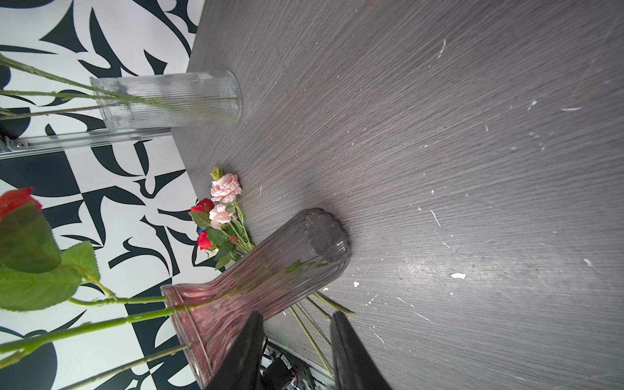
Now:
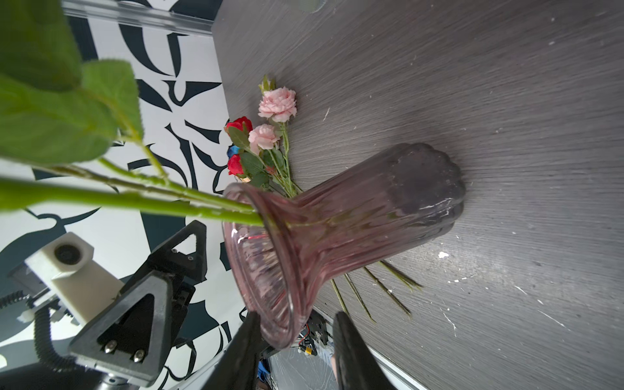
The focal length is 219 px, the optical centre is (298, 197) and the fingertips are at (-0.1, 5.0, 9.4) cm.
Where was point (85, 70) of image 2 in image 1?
[63, 255]
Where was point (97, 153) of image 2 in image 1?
[69, 295]
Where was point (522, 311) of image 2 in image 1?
[408, 316]
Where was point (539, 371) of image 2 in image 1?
[433, 360]
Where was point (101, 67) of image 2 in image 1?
[72, 250]
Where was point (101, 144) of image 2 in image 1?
[72, 289]
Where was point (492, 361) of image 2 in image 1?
[410, 362]
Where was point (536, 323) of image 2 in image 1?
[417, 322]
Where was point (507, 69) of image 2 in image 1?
[340, 158]
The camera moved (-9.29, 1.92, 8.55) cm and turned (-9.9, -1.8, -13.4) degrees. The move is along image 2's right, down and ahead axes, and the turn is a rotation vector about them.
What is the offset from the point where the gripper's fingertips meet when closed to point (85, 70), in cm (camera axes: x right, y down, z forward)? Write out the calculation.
In image 1: (63, 255)
Lens distortion: small, but non-square pixels can throw off triangulation
Depth by eye ≈ 9.2 cm
Right of the camera ≈ -8.9 cm
Down from the camera ≈ -5.1 cm
From the fingertips = (right, down, depth) - fingertips = (-8.9, -5.1, 9.2) - (-0.1, 5.0, 9.4) = (-8.8, -10.1, -0.2) cm
Would the fingertips close on that exact spot? no
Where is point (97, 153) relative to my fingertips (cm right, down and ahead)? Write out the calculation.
In image 1: (69, 295)
Lens distortion: small, but non-square pixels can throw off triangulation
Depth by eye ≈ 10.2 cm
Right of the camera ≈ -9.4 cm
Down from the camera ≈ -1.9 cm
From the fingertips = (right, down, depth) - fingertips = (-9.4, -1.9, 10.2) - (-0.1, 5.0, 9.4) = (-9.3, -6.9, 0.8) cm
Would the fingertips close on that exact spot? no
